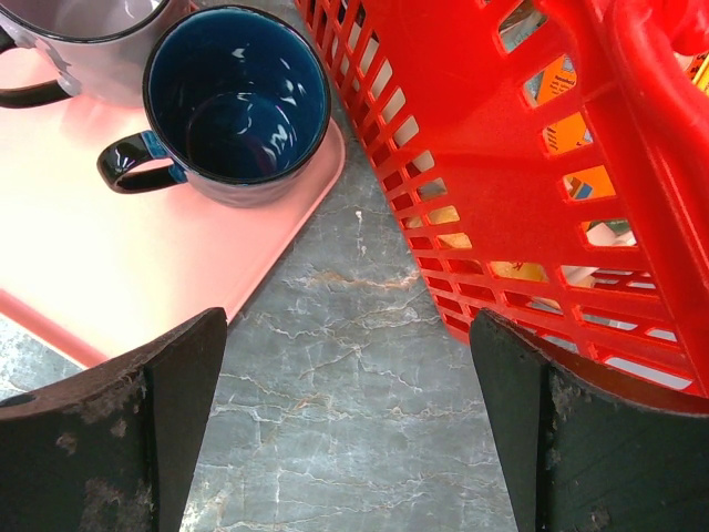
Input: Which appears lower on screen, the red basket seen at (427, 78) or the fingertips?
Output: the fingertips
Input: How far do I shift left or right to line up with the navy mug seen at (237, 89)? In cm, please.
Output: left by 6.9 cm
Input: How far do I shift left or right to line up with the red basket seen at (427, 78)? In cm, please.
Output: right by 3.4 cm
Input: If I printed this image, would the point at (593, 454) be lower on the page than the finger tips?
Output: yes
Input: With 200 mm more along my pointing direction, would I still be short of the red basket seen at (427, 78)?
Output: no
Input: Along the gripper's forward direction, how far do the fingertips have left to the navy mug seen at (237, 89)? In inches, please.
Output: 7.1 in
